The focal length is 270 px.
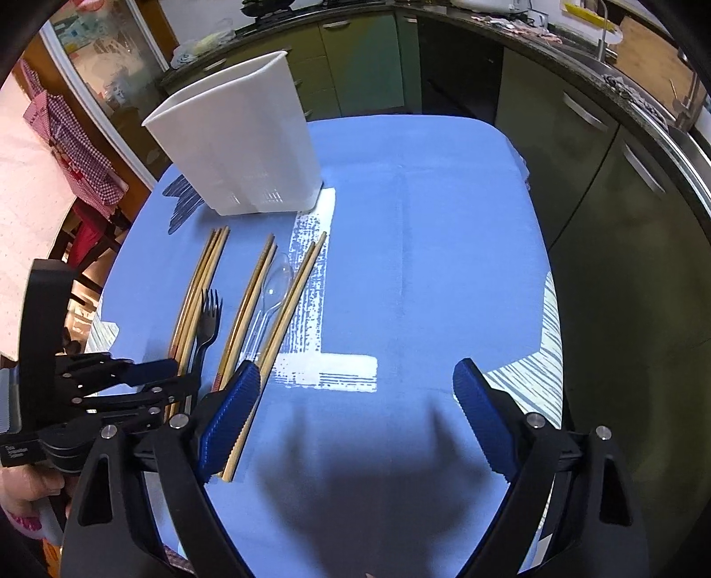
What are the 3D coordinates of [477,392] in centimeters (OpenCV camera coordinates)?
(4.5, 3.6, 8.8)

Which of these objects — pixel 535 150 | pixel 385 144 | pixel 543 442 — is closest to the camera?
pixel 543 442

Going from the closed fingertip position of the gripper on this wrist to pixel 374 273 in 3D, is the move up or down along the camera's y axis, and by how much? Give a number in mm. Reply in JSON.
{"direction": "up", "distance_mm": 54}

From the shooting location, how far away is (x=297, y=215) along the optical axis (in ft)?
0.903

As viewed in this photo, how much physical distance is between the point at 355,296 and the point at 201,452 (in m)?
0.176

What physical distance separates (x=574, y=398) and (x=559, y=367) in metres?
0.732

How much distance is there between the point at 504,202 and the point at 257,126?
24.1 centimetres

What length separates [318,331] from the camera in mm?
218

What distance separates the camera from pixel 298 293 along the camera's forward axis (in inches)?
9.18

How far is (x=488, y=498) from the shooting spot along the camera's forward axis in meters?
0.139

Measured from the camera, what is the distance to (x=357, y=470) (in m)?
0.168

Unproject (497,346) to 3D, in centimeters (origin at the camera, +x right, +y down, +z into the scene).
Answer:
(11.1, 4.0, 18.7)

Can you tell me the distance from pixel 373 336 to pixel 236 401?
5.21 inches

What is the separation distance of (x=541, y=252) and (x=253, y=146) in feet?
0.896

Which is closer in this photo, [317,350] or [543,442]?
[543,442]

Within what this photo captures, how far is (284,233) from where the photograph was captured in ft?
0.881

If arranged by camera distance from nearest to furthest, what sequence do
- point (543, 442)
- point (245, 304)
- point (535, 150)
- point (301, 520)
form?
point (543, 442), point (301, 520), point (245, 304), point (535, 150)

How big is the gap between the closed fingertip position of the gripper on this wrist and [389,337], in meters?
0.081

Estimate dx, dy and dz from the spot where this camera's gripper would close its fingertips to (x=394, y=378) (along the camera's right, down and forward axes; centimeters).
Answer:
(2.9, 2.5, 6.3)

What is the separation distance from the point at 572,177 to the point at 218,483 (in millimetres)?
812

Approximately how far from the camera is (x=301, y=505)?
161 mm

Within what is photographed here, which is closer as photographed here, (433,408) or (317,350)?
(433,408)

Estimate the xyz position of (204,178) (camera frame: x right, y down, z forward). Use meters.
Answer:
(-0.154, -0.119, 0.235)

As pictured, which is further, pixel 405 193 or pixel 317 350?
pixel 405 193

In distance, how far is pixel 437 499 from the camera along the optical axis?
0.148 metres

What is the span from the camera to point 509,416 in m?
0.071

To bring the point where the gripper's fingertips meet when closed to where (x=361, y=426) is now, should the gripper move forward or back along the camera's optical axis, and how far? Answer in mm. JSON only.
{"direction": "forward", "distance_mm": 52}
